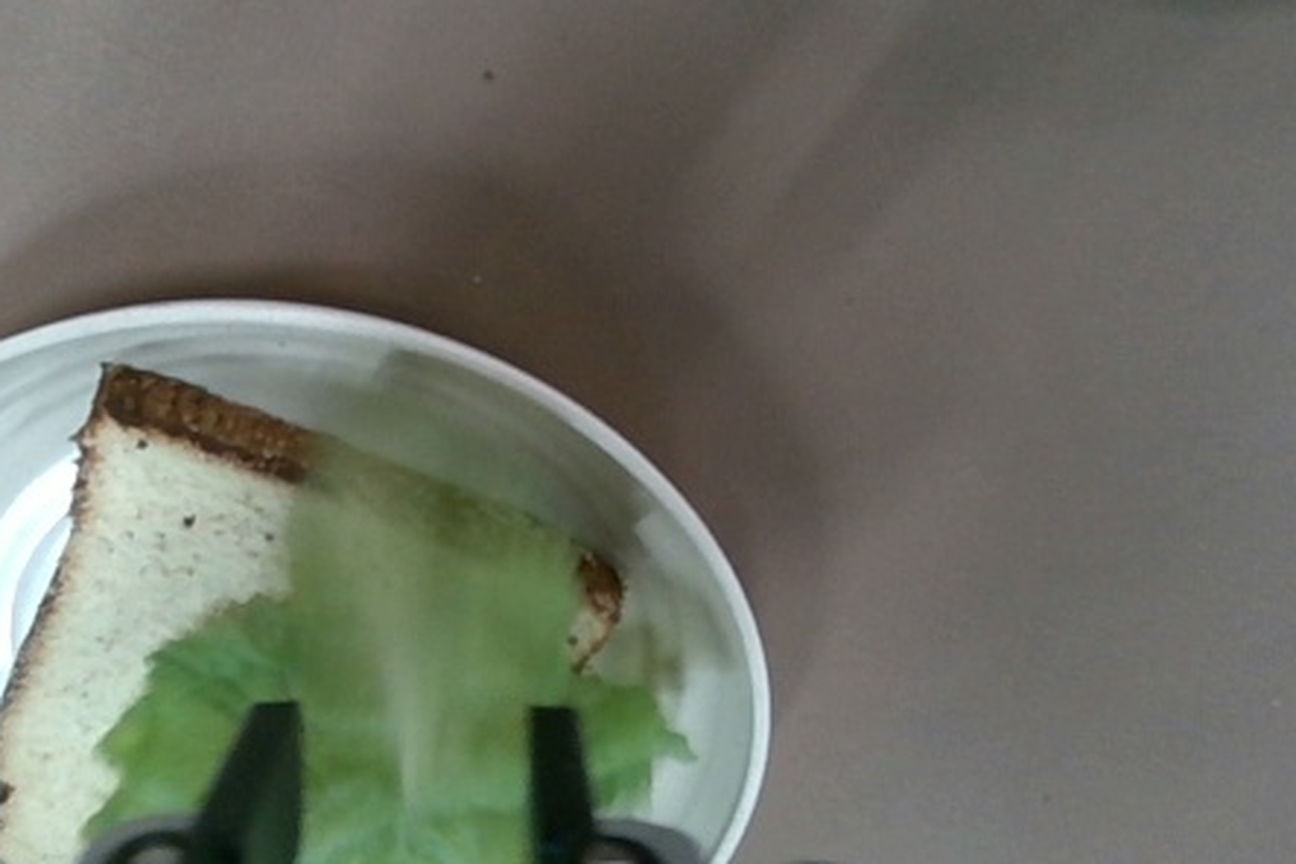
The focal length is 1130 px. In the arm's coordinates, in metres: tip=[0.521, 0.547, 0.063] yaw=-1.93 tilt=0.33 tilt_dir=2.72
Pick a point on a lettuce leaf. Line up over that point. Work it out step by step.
Lettuce leaf: pixel (401, 769)
Going straight down, the gripper lands at: (434, 614)
Error right in the picture: about -0.005 m
Error up in the picture: about -0.013 m
Picture right, in the arm's axes = (cos(yaw), sin(yaw)) = (cos(-1.93), sin(-1.93)) = (-0.352, -0.936)
Picture up, in the arm's axes = (-sin(yaw), cos(yaw)) = (0.936, -0.352)
Move = error right * picture right + error up * picture up = -0.005 * (-0.352, -0.936) + (-0.013) * (0.936, -0.352) = (-0.010, 0.009) m
Target = tip + move = (0.521, 0.547) + (-0.010, 0.009) = (0.511, 0.556) m
Length of the move = sqrt((-0.010)^2 + 0.009^2) = 0.013 m
Lined up already (within 0.02 m)? 0.013 < 0.02, so yes
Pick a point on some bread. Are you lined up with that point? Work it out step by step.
Bread: pixel (153, 564)
Going straight down, the gripper lands at: (434, 614)
Error right in the picture: about -0.054 m
Error up in the picture: about 0.000 m
Picture right, in the arm's axes = (cos(yaw), sin(yaw)) = (cos(-1.93), sin(-1.93)) = (-0.352, -0.936)
Picture up, in the arm's axes = (-sin(yaw), cos(yaw)) = (0.936, -0.352)
Move = error right * picture right + error up * picture up = -0.054 * (-0.352, -0.936) + 0.000 * (0.936, -0.352) = (0.019, 0.051) m
Target = tip + move = (0.521, 0.547) + (0.019, 0.051) = (0.540, 0.598) m
Length of the move = sqrt(0.019^2 + 0.051^2) = 0.054 m
Lined up (within 0.02 m)? 0.054 >= 0.02, so no
